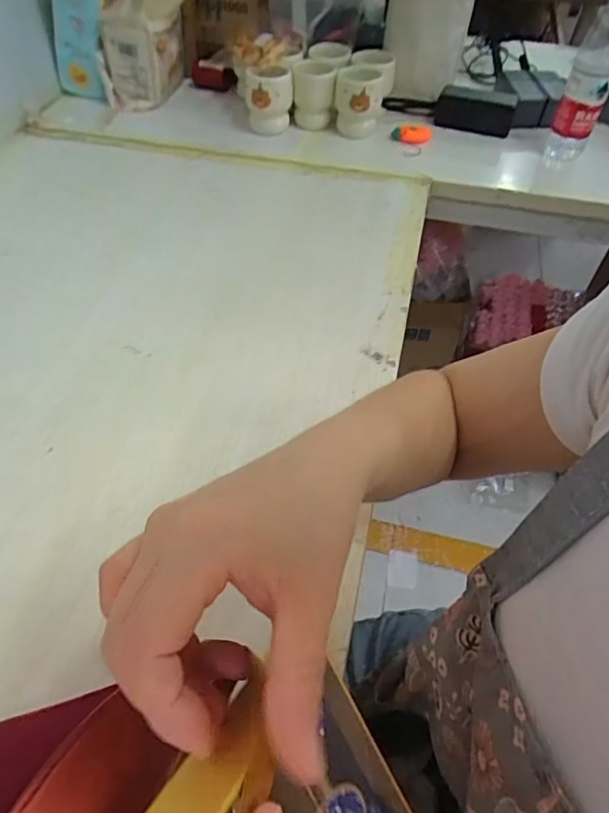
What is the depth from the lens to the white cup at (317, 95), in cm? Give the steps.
Opposite edges: (317, 60), (308, 130)
Physical span parallel to the image plane ≈ 12.2 cm
Span in the image = √((317 − 308)² + (130 − 60)²) = 71 px
Focal length ≈ 520 px
Distance = focal length × physical span / span in the image = 520 × 12.2 / 71 = 89.4 cm
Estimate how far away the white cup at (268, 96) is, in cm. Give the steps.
Opposite edges: (268, 65), (268, 135)
Physical span parallel to the image plane ≈ 11.6 cm
Span in the image = 135 − 65 = 70 px
Distance = focal length × physical span / span in the image = 520 × 11.6 / 70 = 86.2 cm
